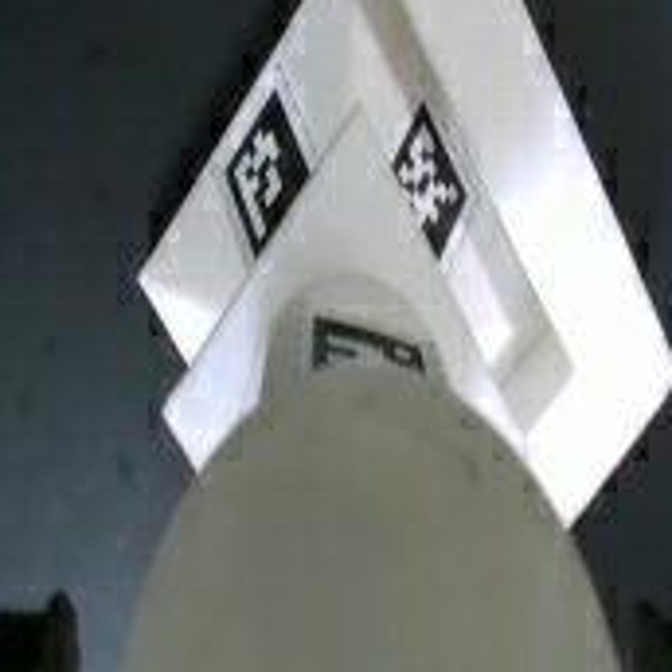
- Give me the depth of the spot at (595, 68).
- 18.3 cm.
- Does the spot at (357, 427) lie beyond 5 cm of the camera? Write 1 for yes and 0 for no.
- 1
- how far the spot at (556, 103) from the spot at (244, 572)
- 11.8 cm.
- is the spot at (556, 103) closer than 10 cm to the camera
Write 1 for yes and 0 for no.
- 0
- Check: the spot at (252, 537) nearer than 4 cm to camera? Write 1 for yes and 0 for no.
- 0
- Camera-to-spot at (244, 572) range?
- 7.1 cm.
- The spot at (646, 115) and the spot at (595, 68): distance?
- 1.8 cm.
- Is the spot at (646, 115) nearer to the camera than the spot at (236, 525), or the other way round?
- The spot at (236, 525).
